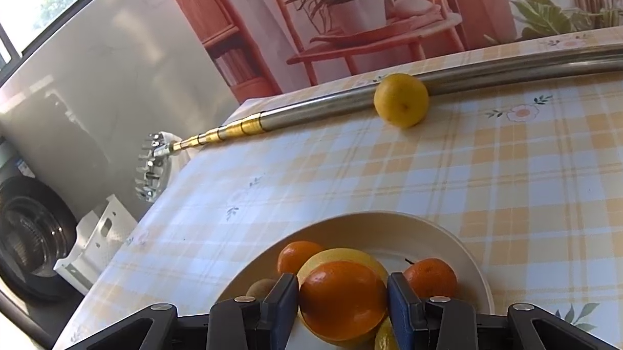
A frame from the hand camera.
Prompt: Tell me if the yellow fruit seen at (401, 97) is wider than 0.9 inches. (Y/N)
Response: Y

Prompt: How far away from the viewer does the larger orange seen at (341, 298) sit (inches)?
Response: Roughly 5.0 inches

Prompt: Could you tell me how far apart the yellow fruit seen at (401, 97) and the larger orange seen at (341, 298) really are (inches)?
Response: Roughly 10.6 inches

